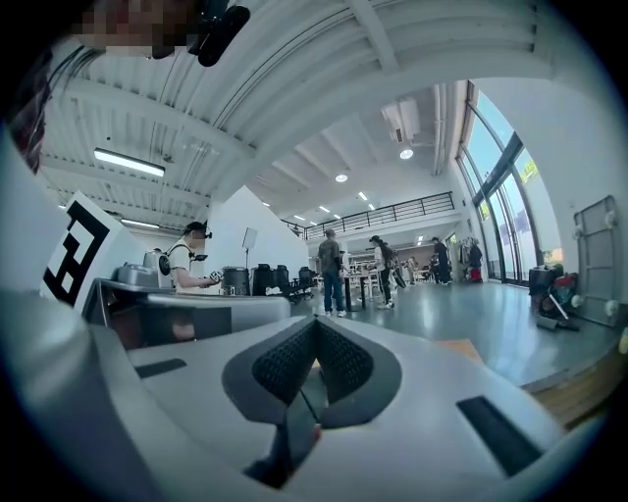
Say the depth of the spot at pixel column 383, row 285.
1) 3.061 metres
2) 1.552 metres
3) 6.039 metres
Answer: 1
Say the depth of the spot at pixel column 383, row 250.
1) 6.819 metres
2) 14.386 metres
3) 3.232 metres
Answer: 3
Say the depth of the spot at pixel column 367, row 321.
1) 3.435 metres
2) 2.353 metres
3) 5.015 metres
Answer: 2
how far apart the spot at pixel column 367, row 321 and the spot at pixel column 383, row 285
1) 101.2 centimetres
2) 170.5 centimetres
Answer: 1
